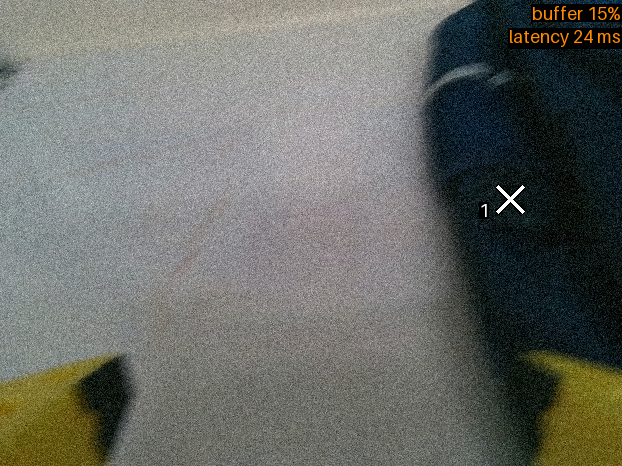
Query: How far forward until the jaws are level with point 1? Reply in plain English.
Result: Looks like 84 mm.
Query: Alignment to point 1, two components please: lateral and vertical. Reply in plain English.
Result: The offset is 82 mm right and 12 mm up.
